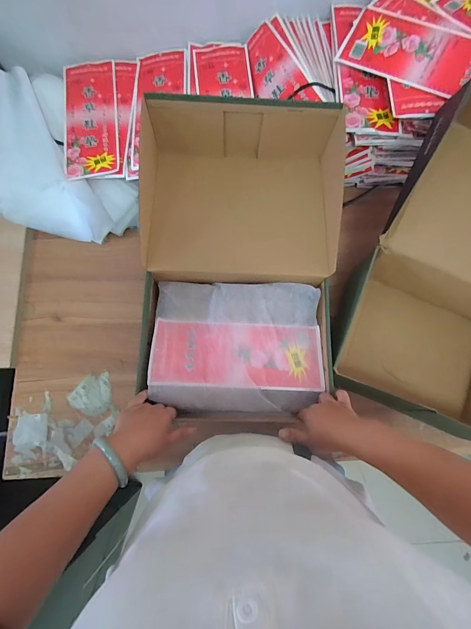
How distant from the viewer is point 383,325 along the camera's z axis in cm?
67.6

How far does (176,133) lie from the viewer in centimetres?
57.7

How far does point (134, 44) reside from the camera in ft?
2.46

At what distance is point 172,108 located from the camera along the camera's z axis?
1.774 feet

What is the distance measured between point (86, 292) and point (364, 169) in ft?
2.14

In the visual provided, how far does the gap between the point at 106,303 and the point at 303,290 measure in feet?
1.33

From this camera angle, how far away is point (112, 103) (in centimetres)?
72.0

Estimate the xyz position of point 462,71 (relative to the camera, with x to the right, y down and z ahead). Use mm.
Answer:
(403, -430, 568)

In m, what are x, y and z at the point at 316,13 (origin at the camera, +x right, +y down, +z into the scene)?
(0.169, -0.629, 0.671)

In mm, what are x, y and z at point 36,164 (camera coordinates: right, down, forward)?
(-420, -316, 677)

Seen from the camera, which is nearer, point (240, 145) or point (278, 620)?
point (278, 620)

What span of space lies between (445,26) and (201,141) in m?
0.50

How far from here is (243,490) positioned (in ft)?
0.95

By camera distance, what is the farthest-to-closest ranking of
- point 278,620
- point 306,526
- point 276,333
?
point 276,333
point 306,526
point 278,620

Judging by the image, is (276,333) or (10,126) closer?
(276,333)

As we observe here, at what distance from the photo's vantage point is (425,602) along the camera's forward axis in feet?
0.60

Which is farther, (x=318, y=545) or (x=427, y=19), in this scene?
(x=427, y=19)

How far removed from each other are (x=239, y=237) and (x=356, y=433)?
40.5 cm

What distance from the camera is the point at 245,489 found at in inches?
11.53

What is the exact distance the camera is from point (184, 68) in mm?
707

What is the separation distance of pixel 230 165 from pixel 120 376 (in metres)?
0.47

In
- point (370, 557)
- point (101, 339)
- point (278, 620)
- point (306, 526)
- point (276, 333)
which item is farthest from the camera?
point (101, 339)

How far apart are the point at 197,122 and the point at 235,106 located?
2.87 inches
